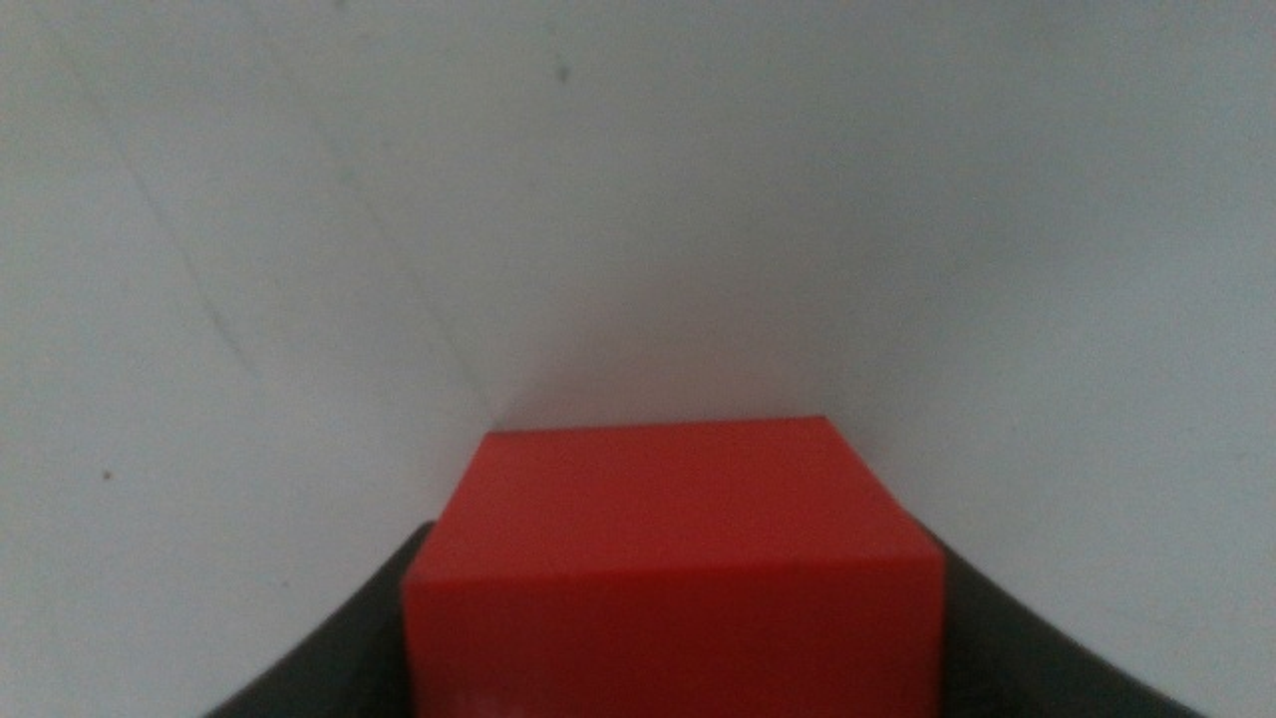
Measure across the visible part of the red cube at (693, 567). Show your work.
Actual span ≈ 5.6 cm
Endpoints: (411, 567), (942, 567)
Span in the image = 942 - 411 = 531 px
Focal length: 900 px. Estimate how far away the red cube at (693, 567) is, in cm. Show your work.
Depth = focal length × actual span / span in the image = 900 × 5.6 / 531 = 9.5 cm
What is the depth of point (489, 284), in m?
0.132
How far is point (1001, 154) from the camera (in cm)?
14.1
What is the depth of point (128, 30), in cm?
12.0
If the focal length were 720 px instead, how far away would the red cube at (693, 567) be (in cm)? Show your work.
Depth = focal length × actual span / span in the image = 720 × 5.6 / 531 = 7.6 cm
